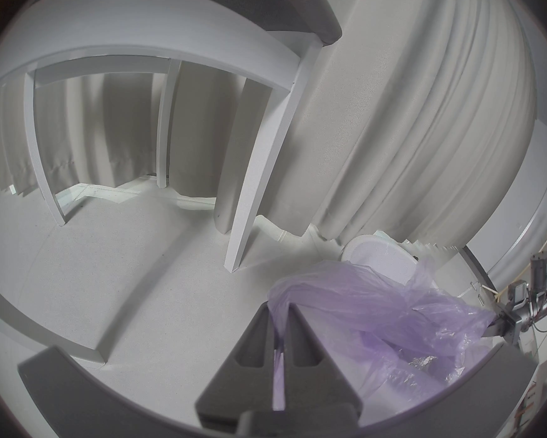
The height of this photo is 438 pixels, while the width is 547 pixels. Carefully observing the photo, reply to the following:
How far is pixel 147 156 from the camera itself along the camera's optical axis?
16.63 inches

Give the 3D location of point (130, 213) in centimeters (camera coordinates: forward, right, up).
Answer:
(36.6, -40.1, 1.6)

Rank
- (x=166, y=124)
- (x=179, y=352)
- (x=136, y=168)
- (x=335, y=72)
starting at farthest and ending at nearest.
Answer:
(x=136, y=168), (x=166, y=124), (x=335, y=72), (x=179, y=352)

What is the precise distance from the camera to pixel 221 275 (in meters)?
0.35

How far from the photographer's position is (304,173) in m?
0.40

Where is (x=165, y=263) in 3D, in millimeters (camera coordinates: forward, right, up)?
(315, -239, -98)

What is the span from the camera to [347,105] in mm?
288

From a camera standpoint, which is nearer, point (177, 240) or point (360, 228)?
point (177, 240)

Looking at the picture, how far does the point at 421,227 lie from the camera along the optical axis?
0.70 meters

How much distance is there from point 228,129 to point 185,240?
0.30m

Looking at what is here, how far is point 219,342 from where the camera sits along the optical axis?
0.24 metres

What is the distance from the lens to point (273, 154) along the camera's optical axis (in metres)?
0.20

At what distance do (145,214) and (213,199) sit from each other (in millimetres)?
211

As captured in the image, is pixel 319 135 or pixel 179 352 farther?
pixel 319 135

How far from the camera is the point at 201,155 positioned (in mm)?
384

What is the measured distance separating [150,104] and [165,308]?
52.1 centimetres

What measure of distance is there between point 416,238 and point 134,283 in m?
1.24

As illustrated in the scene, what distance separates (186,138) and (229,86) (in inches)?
6.35

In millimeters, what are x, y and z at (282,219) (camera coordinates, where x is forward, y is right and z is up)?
(489, 27, -1)

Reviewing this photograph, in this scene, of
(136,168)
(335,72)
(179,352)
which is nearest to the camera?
(179,352)

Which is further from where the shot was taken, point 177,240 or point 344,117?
point 177,240

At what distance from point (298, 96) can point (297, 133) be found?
0.22 meters

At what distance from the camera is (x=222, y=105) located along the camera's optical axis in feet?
1.04
